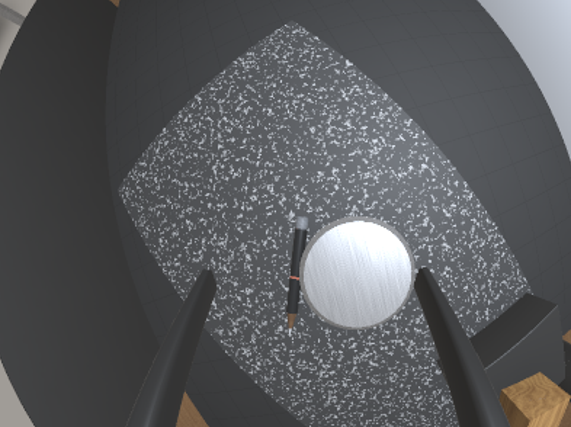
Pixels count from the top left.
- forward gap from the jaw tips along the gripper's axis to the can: 36 millimeters.
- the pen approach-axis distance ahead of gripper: 56 millimeters.
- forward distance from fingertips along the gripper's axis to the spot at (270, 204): 99 millimeters.
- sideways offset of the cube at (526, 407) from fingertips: Right by 166 millimeters.
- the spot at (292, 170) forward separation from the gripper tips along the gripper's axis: 113 millimeters.
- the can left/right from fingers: Right by 29 millimeters.
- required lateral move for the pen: Left.
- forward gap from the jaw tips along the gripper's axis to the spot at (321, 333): 34 millimeters.
